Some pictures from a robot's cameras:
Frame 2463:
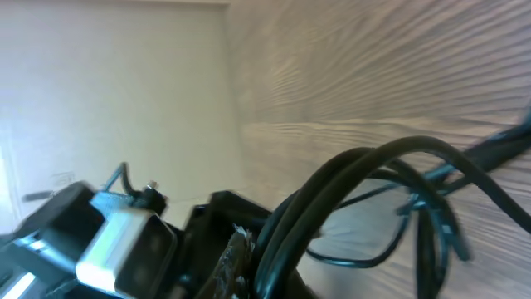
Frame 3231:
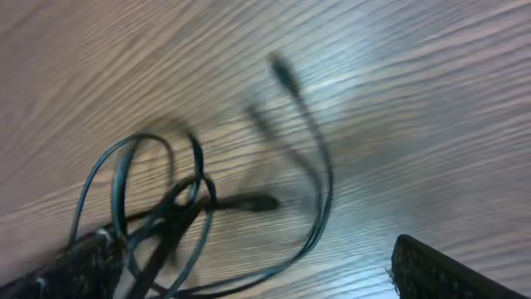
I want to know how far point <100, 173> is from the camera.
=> The camera is 32.6cm from point <100, 173>.
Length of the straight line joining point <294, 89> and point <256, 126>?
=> Looks like 5.1cm.
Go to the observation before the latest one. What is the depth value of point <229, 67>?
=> Looks like 92.3cm.
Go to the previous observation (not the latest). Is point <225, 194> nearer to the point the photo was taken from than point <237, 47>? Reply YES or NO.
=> YES
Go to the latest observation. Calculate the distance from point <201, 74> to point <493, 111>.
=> 24.8cm or so.
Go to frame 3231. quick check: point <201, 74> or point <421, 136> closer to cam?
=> It looks like point <421, 136> is nearer.
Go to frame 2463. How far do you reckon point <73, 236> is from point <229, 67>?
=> About 80.1cm apart.
